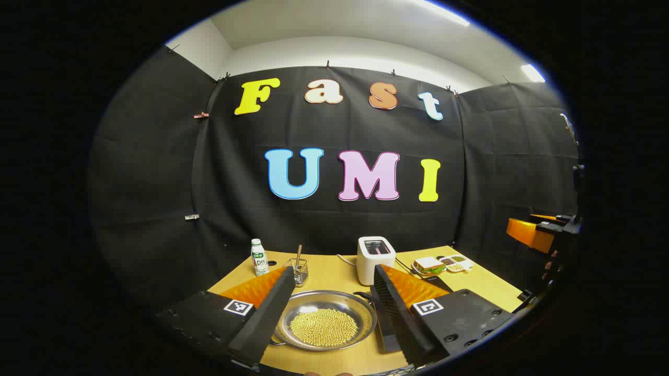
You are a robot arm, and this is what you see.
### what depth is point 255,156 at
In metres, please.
The camera is separated from point 255,156 by 0.896 m.

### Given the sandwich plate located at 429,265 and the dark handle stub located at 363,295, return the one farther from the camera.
Between the dark handle stub located at 363,295 and the sandwich plate located at 429,265, the one that lies farther from the camera is the sandwich plate.

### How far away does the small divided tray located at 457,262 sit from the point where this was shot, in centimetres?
The camera sees the small divided tray located at 457,262 at a depth of 58.3 cm.

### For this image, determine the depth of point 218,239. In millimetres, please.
Seen from the camera, point 218,239 lies at a depth of 860 mm.

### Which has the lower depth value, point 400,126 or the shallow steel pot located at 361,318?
Between point 400,126 and the shallow steel pot located at 361,318, the lens is nearest to the shallow steel pot located at 361,318.

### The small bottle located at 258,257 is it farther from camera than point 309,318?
Yes.

